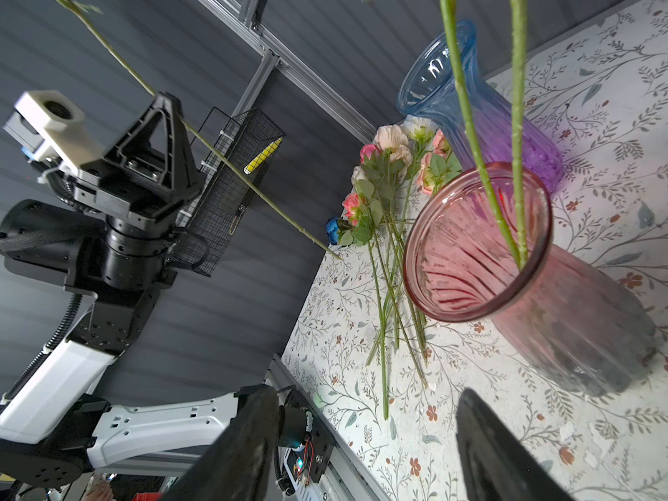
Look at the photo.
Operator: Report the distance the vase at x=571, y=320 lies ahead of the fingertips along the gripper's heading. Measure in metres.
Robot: Approx. 0.083 meters.
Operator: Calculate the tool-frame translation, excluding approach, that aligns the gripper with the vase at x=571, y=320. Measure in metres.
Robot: Right 0.140 meters; down 0.040 meters.
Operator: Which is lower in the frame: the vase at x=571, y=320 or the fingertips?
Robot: The fingertips.
